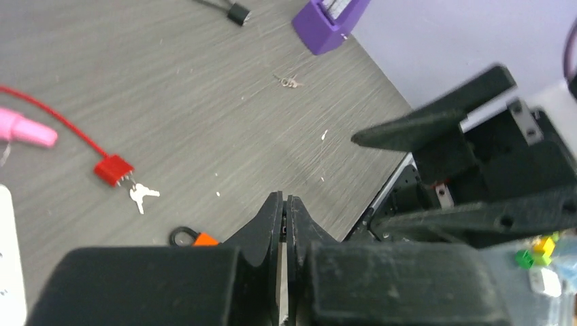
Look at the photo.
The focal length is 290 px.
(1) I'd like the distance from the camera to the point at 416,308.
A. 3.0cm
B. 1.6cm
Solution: A. 3.0cm
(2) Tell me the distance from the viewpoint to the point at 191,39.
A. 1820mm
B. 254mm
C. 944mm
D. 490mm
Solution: D. 490mm
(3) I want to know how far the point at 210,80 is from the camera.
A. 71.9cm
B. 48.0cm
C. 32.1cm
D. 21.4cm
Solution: B. 48.0cm
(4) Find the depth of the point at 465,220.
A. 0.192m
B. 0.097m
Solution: A. 0.192m
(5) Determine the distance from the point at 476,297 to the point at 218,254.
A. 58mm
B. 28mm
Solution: B. 28mm
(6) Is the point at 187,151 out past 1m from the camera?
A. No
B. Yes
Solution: A. No
